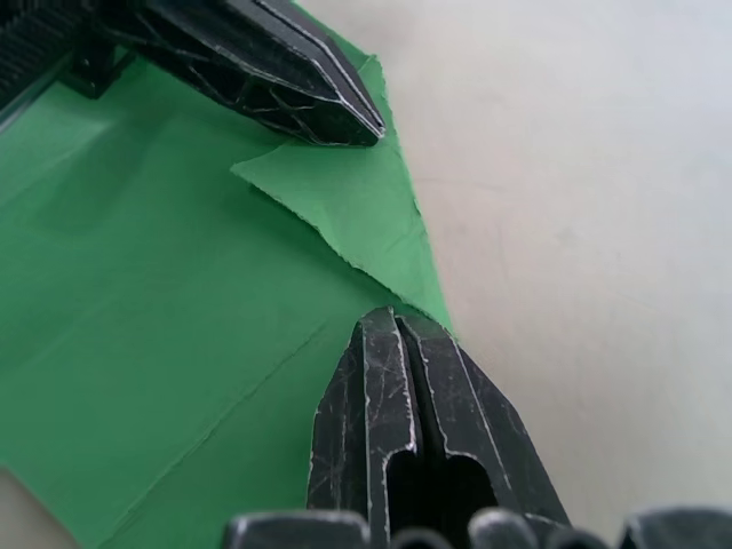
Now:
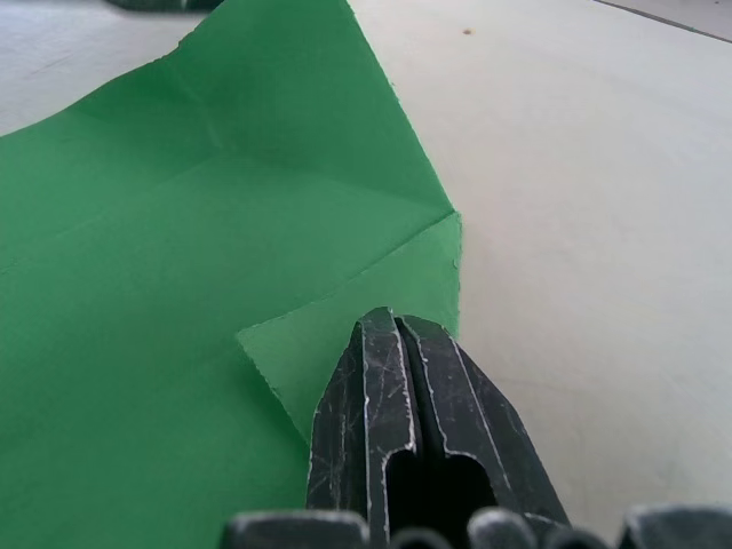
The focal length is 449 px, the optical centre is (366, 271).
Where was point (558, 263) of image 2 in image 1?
[486, 129]
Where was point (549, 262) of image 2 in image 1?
[478, 128]
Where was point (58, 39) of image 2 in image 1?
out of view
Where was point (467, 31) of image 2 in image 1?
out of view
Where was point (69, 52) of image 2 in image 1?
out of view
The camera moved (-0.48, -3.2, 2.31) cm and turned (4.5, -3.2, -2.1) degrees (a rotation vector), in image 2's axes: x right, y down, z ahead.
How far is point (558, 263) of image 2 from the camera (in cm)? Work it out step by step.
Match in image 1: (486, 129)
Lens distortion: small
Corrected for the turn = (486, 129) rotated by (-4.5, 3.2, 2.1) degrees = (515, 170)
Parallax in y = 170 - 263 = -93 px
Pixels from centre = 170 - 271 = -101 px
Depth = (focal length · move down - pixels from centre · move ahead) / parallax = (449 · (-3.2) - (-101) · 2.31) / (-93) = (-1436.8 - (-233.31)) / (-93) = -1203.49 / (-93) = 12.9 cm
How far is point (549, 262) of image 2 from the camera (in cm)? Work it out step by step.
Match in image 1: (478, 128)
Lens distortion: small
Corrected for the turn = (478, 128) rotated by (-4.5, 3.2, 2.1) degrees = (507, 169)
Parallax in y = 169 - 262 = -93 px
Pixels from centre = 169 - 271 = -102 px
Depth = (focal length · move down - pixels from centre · move ahead) / parallax = (449 · (-3.2) - (-102) · 2.31) / (-93) = (-1436.8 - (-235.62)) / (-93) = -1201.18 / (-93) = 12.9 cm
